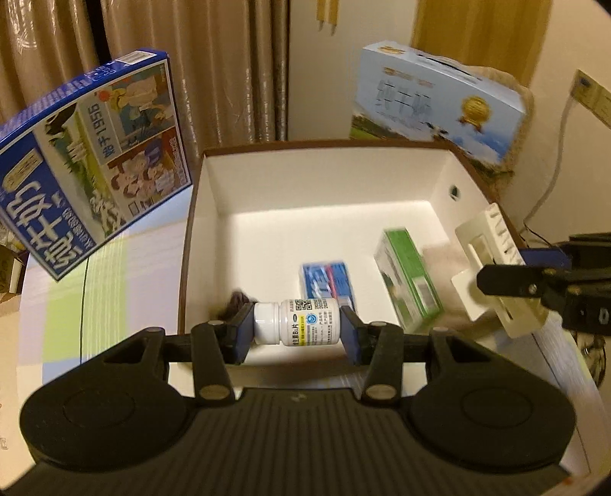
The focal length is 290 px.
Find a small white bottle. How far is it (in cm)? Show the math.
Pixel: (291, 322)
Endpoints: (296, 299), (297, 345)
Size in pixels = sqrt((297 - 296)^2 + (345 - 299)^2) = 46 px
Actual size: about 2.4 cm
Depth = focal length * actual size / size in pixels = 290 * 2.4 / 46 = 15.1 cm
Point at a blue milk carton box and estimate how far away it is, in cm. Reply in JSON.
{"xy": [92, 155], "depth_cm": 27.1}
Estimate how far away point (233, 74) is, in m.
1.092
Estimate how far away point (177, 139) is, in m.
0.367
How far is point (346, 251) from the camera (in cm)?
37.4
